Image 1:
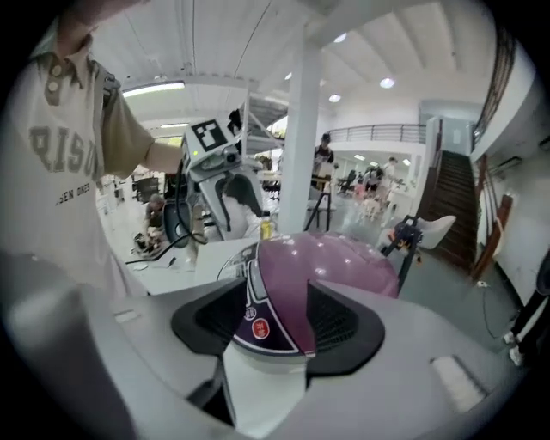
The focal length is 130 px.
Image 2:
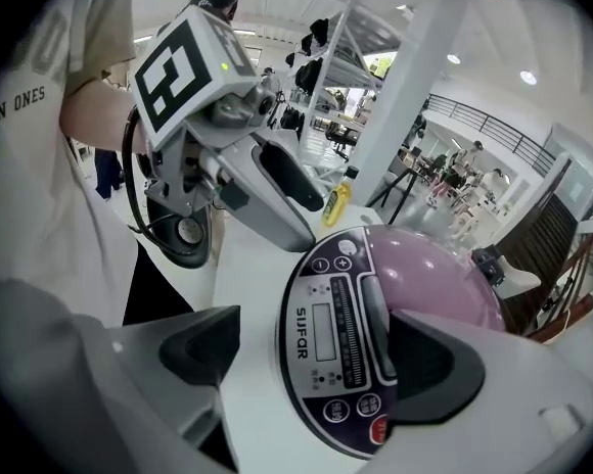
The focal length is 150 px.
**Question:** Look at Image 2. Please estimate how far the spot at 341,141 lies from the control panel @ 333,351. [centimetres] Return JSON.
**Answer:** {"result_cm": 291}

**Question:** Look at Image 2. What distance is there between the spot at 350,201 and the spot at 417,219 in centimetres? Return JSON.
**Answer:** {"result_cm": 150}

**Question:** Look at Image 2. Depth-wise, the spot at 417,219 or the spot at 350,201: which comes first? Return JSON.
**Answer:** {"result": "spot at 350,201"}

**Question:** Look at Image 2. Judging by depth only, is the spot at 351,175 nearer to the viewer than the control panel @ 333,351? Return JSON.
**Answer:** {"result": false}

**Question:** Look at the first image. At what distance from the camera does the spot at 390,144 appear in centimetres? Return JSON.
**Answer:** {"result_cm": 417}

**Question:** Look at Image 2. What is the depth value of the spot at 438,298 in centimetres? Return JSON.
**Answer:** {"result_cm": 7}

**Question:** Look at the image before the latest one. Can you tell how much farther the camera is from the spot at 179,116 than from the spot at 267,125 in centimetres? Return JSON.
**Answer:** {"result_cm": 88}

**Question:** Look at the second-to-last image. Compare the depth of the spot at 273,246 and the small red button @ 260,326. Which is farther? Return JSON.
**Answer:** {"result": "spot at 273,246"}

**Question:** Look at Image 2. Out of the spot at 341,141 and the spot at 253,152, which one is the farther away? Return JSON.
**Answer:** {"result": "spot at 341,141"}

